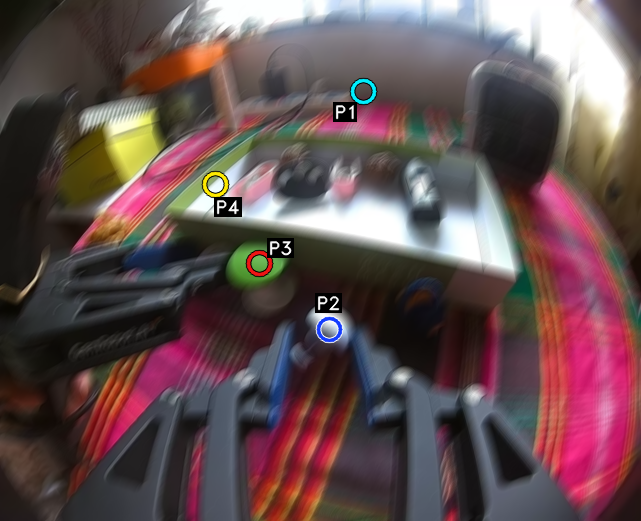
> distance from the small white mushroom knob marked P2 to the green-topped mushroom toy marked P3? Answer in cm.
Approximately 5.1cm
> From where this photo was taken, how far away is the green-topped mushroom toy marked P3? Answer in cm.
Approximately 12.7cm
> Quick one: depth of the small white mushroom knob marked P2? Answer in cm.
Approximately 10.9cm
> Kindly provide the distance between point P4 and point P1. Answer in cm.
Approximately 46.7cm
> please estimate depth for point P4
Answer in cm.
Approximately 21.0cm
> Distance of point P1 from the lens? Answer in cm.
Approximately 46.3cm
